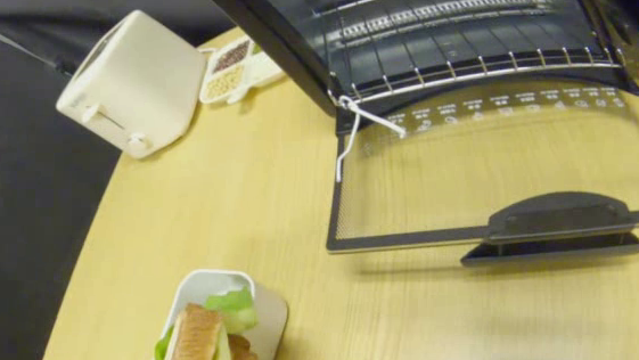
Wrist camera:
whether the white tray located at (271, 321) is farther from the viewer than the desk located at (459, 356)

yes

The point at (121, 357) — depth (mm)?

323 millimetres from the camera.

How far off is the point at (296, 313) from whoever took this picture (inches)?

11 inches or so.

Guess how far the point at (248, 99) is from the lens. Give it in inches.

It's 19 inches away.

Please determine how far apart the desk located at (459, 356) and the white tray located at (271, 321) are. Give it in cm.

That's roughly 14 centimetres.

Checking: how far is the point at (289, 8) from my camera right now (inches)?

About 11 inches.

